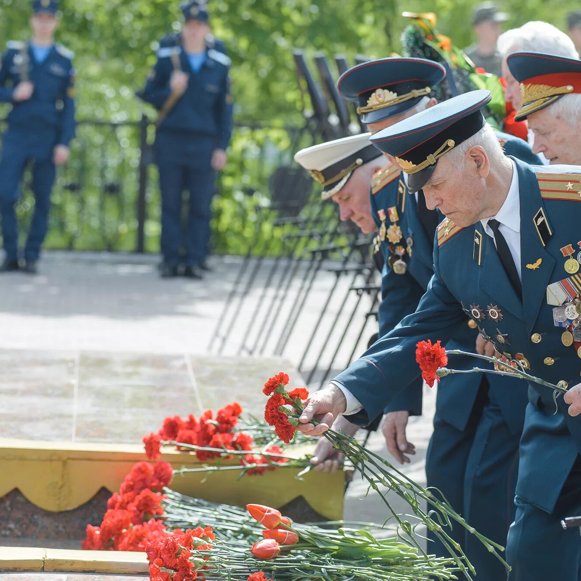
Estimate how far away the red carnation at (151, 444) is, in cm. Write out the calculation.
Endpoints: (152, 432), (152, 460)
Real size ≈ 10.1 cm
Apparent size = 460 - 432 = 28 px
Focal length ≈ 2240 px
Distance = focal length × real size / apparent size = 2240 × 10.1 / 28 = 808.0 cm
